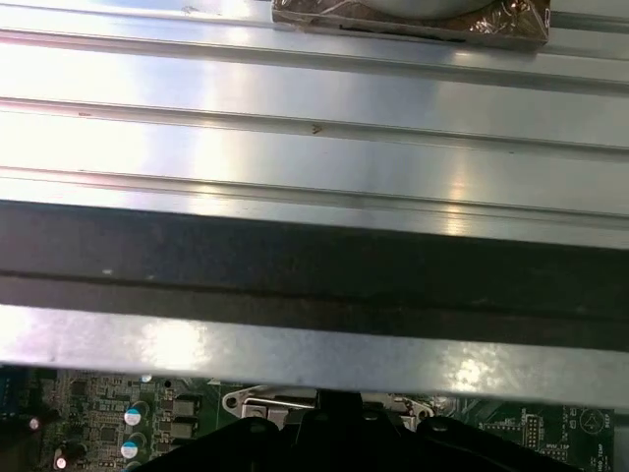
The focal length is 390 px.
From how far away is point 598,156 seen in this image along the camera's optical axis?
0.229 metres

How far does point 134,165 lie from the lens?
0.719ft

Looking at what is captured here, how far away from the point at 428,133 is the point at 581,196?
97 millimetres

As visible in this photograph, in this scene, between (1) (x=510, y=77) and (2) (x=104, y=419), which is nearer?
(2) (x=104, y=419)

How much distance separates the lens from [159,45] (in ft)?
0.733

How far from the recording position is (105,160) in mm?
219

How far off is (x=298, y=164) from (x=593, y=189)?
173mm

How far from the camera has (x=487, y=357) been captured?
1.84 inches

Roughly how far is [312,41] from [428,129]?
0.084 m

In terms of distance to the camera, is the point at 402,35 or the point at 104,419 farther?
the point at 402,35

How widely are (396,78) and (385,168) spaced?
54 millimetres

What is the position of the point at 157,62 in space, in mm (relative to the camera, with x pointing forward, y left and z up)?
(223, 89, 103)

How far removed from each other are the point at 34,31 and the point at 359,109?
0.191 metres

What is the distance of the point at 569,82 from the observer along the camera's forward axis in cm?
22.9

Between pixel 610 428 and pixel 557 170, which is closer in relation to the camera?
pixel 610 428

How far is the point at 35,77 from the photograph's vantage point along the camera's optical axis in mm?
220

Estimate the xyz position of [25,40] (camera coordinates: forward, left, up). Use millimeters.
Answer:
(221, 164, 114)

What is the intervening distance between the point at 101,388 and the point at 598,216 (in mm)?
286

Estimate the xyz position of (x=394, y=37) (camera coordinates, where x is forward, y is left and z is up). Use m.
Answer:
(0.227, -0.048, 0.119)

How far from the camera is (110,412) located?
7.34 inches

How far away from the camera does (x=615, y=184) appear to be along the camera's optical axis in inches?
8.93
